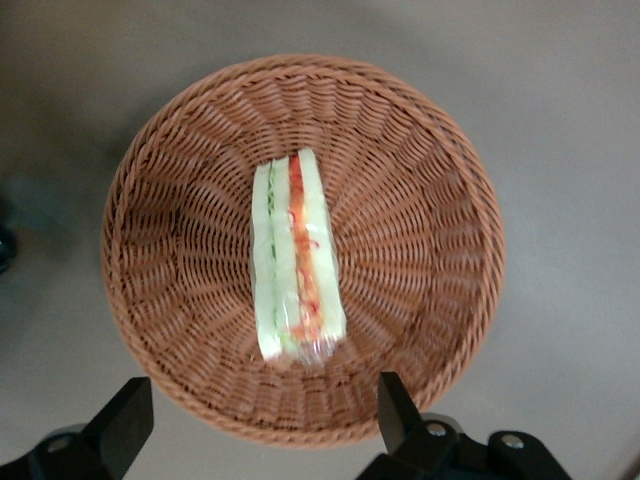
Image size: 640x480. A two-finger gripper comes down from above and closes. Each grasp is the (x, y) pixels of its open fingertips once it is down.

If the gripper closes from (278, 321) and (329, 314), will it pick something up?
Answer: No

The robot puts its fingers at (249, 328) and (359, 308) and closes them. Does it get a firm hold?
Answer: Yes

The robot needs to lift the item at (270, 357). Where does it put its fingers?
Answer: [[233, 300], [368, 289]]

